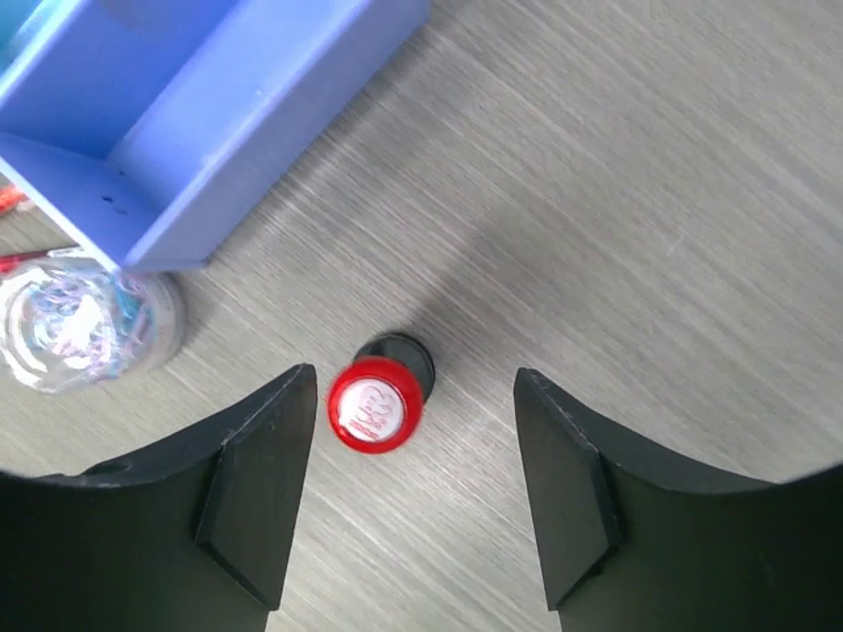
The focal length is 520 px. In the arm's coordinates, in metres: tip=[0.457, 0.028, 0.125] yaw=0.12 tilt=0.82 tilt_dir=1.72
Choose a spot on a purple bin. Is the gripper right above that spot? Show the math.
Purple bin: at (198, 119)
Where the gripper would land: (423, 340)
Offset right in the picture ≈ -0.112 m
Offset up in the picture ≈ 0.108 m
Picture right, in the arm's axes = (cos(yaw), sin(yaw)) = (cos(0.12), sin(0.12)) = (0.993, 0.120)
Picture up, in the arm's axes = (-sin(yaw), cos(yaw)) = (-0.120, 0.993)
Move = offset right × picture right + offset up × picture up = -0.112 × (0.993, 0.120) + 0.108 × (-0.120, 0.993) = (-0.124, 0.094) m
Goal = tip + move = (0.457, 0.028) + (-0.124, 0.094) = (0.333, 0.122) m
Length of the move = √((-0.124)² + 0.094²) = 0.156 m
Lined up (within 0.02 m)? 0.156 ≥ 0.02, so no
